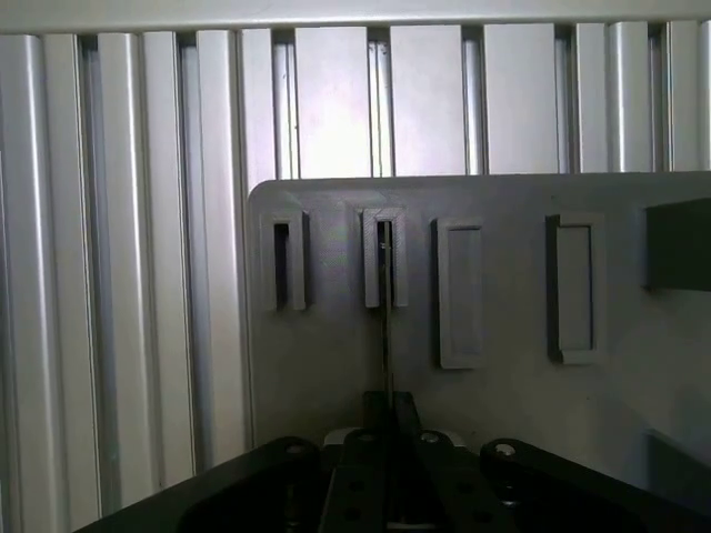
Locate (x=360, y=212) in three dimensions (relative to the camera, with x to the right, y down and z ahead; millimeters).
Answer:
(2, -23, 174)

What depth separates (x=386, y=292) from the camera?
15.5 centimetres

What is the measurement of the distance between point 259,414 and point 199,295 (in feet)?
0.181

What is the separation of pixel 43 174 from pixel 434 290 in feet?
0.546

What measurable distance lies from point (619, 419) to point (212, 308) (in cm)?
17.4

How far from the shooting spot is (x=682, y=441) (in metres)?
0.179

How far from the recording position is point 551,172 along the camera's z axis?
0.601 ft

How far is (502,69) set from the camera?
0.183 m

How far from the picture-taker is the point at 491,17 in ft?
0.598

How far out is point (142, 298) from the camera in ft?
0.591

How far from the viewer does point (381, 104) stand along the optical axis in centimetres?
18.4

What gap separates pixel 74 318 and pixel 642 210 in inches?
9.36

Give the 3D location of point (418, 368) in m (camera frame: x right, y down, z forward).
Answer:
(0.025, 0.039, 0.175)

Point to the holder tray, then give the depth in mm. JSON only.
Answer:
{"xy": [322, 355], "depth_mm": 175}

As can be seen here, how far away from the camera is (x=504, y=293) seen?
0.576 ft
